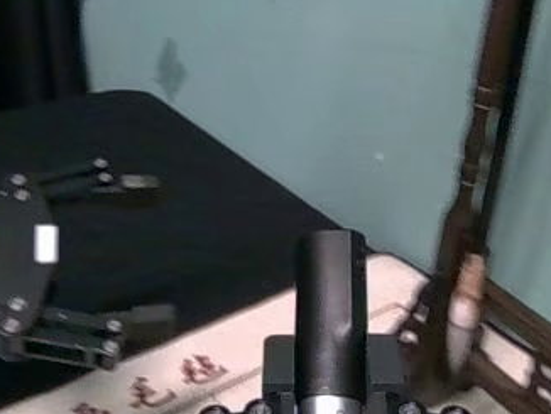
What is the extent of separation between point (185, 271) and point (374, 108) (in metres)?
0.19

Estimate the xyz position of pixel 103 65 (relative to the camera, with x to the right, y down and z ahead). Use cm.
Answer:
(-22.2, -18.5, 85.8)

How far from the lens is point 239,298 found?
479 mm

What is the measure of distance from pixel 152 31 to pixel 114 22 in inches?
3.87

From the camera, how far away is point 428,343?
1.190 feet

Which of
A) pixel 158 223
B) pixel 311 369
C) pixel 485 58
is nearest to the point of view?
pixel 311 369

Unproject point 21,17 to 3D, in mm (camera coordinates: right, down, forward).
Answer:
(-323, -241, 835)

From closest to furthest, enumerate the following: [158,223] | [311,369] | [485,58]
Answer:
1. [311,369]
2. [485,58]
3. [158,223]

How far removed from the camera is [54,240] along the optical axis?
12.37 inches

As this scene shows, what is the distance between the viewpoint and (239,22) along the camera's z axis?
1.957 ft

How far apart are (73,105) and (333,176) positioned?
13.66 inches

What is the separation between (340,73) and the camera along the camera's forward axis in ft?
1.68

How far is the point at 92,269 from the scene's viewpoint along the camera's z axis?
0.51m

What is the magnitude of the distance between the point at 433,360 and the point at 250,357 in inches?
4.69

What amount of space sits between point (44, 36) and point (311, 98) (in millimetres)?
477

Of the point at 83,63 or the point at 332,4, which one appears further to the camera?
the point at 83,63

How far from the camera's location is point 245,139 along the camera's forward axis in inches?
25.36

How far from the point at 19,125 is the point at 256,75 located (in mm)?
276

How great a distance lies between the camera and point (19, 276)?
0.30m

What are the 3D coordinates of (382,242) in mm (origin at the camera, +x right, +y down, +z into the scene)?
(86, 28, 533)

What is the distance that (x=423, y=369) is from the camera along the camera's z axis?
0.38 m

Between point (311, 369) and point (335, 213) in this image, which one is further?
point (335, 213)

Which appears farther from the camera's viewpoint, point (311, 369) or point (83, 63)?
point (83, 63)
